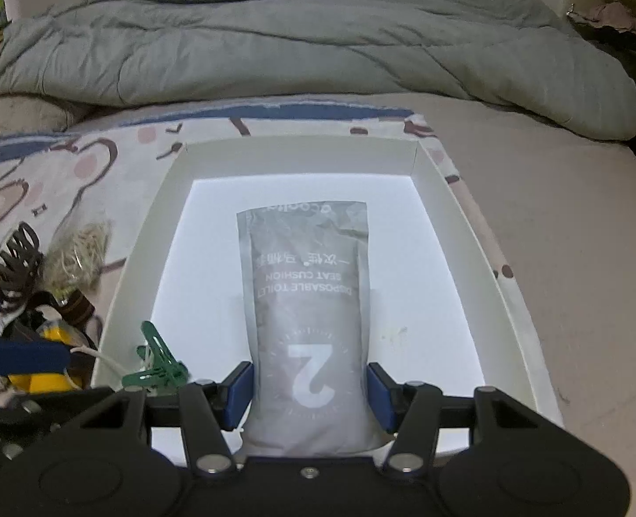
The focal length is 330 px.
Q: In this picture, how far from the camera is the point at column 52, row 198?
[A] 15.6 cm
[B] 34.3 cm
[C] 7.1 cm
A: B
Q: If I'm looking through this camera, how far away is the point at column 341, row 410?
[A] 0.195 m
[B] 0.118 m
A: B
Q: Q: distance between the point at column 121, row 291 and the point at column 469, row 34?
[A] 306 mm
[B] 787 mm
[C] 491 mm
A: B
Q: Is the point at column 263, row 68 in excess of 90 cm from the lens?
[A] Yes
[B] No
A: B
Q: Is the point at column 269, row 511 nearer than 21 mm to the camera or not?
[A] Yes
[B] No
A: B
